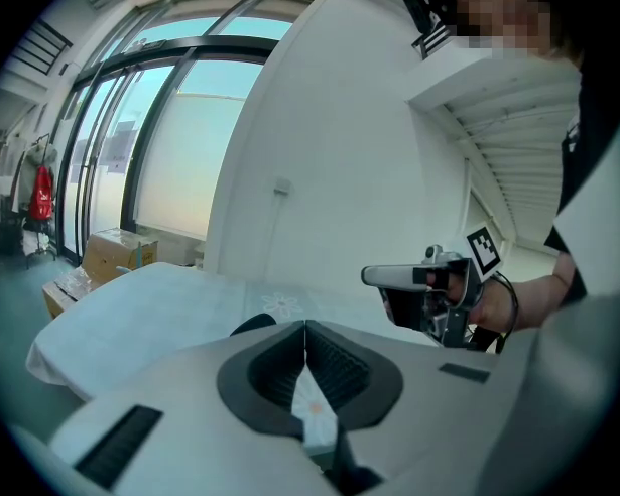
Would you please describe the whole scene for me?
This is a wide-angle view of a bright indoor space with white walls and tall, dark-framed glass doors and windows. A pale cloth with a flower pattern covers a surface in the middle, with cardboard boxes beyond it and clothes hanging on the far left. On the right, a person in dark clothing holds a device with a black and white square marker on it, and the camera's own gripper fills the foreground.
How far back from the lens is the spot located at column 252, row 324? Give it in millimeters.
~332 millimetres
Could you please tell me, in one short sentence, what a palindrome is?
A palindrome is a word or phrase that reads the same forwards and backwards, such as "level".
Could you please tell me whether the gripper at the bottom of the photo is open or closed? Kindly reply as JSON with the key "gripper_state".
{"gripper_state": "closed"}
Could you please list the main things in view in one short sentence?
I can see a gripper, a pale cloth, cardboard boxes, glass doors, hanging clothes, and a person holding a device with a square marker.
how far is it pixel column 422, row 201 to pixel column 429, row 238
Give it in millimeters.
~353 millimetres
